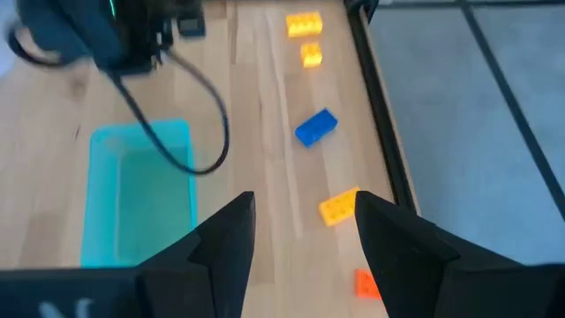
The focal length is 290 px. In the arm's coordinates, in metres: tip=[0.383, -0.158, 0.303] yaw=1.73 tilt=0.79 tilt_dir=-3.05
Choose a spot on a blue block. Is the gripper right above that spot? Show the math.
Blue block: pixel (320, 124)
Going straight down, the gripper lands at: (272, 267)
Gap right in the image ≈ 0.075 m
Gap up in the image ≈ 0.214 m
Image right, in the arm's axes = (cos(yaw), sin(yaw)) = (cos(1.73), sin(1.73)) = (-0.159, 0.987)
Image up, in the arm's axes = (-sin(yaw), cos(yaw)) = (-0.987, -0.159)
Move = gap right * image right + gap up * image up = 0.075 * (-0.159, 0.987) + 0.214 * (-0.987, -0.159) = (-0.223, 0.040) m
Goal = tip + move = (0.383, -0.158) + (-0.223, 0.040) = (0.160, -0.118) m
Length of the move = sqrt((-0.223)^2 + 0.040^2) = 0.227 m
Lined up (within 0.02 m)? 0.227 >= 0.02, so no
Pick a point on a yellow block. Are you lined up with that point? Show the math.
Yellow block: pixel (338, 207)
Going straight down, the gripper lands at: (272, 267)
Gap right in the image ≈ 0.094 m
Gap up in the image ≈ 0.080 m
Image right, in the arm's axes = (cos(yaw), sin(yaw)) = (cos(1.73), sin(1.73)) = (-0.159, 0.987)
Image up, in the arm's axes = (-sin(yaw), cos(yaw)) = (-0.987, -0.159)
Move = gap right * image right + gap up * image up = 0.094 * (-0.159, 0.987) + 0.080 * (-0.987, -0.159) = (-0.094, 0.080) m
Goal = tip + move = (0.383, -0.158) + (-0.094, 0.080) = (0.289, -0.078) m
Length of the move = sqrt((-0.094)^2 + 0.080^2) = 0.123 m
Lined up (within 0.02 m)? 0.123 >= 0.02, so no
